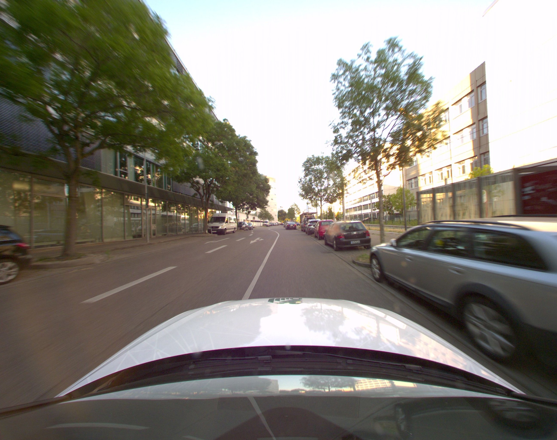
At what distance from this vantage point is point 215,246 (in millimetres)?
12260

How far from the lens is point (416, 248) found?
3604 mm

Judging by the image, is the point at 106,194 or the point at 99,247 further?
the point at 106,194

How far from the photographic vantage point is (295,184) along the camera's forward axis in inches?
747

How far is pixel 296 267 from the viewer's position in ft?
22.2

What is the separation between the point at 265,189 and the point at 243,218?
992 inches

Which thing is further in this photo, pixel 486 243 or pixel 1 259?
pixel 1 259

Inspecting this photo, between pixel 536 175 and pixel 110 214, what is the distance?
21.2m

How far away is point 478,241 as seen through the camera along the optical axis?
2.59 metres

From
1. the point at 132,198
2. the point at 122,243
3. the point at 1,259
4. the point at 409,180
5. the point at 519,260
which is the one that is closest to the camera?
the point at 519,260

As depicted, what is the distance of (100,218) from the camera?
537 inches

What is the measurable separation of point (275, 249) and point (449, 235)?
870cm

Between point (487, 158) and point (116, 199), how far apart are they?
4311 centimetres

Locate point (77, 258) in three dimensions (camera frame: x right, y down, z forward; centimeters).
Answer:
(-751, 144, 764)

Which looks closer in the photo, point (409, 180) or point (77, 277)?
point (77, 277)

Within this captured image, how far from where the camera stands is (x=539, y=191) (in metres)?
6.05

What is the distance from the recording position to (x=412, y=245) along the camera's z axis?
378 cm

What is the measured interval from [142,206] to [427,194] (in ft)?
66.0

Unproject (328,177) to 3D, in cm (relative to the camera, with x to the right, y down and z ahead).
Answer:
(402, -357, 1827)

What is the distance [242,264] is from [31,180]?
11.2 m

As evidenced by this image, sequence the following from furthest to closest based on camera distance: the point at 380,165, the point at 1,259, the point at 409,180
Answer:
1. the point at 409,180
2. the point at 380,165
3. the point at 1,259

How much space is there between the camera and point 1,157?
682cm

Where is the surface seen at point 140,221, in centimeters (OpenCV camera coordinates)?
(-1170, 25, 1714)
